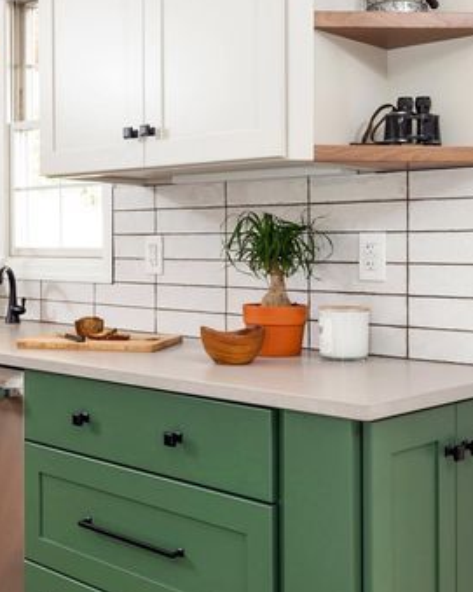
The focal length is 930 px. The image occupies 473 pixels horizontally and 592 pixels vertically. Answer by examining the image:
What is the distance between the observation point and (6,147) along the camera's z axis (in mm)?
3428

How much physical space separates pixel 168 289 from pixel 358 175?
0.78 m

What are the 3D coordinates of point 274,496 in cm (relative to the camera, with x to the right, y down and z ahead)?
(7, 37, 172)

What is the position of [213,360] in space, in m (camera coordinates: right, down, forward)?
(-0.05, 0.15, 2.14)

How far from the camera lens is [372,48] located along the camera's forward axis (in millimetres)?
2178

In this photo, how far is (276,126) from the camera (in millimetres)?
1985

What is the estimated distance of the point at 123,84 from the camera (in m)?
2.35

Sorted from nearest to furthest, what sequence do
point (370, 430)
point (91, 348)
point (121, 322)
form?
point (370, 430)
point (91, 348)
point (121, 322)

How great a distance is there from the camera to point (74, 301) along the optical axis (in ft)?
10.4

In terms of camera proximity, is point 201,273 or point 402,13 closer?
point 402,13

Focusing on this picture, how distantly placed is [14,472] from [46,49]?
1149mm

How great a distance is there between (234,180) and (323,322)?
2.02 feet

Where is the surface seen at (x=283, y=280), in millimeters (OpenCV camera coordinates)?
(118, -40, 2324)

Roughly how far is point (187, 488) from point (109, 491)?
0.26 m

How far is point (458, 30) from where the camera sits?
2.03 meters

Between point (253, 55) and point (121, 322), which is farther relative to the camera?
point (121, 322)

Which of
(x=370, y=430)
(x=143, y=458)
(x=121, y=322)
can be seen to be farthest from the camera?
(x=121, y=322)

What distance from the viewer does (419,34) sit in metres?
2.08

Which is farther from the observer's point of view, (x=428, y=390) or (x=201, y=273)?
(x=201, y=273)

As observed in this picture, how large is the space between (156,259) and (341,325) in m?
0.89

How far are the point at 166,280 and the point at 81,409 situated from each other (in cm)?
80

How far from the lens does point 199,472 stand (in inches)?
72.7

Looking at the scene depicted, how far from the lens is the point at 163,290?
285 centimetres
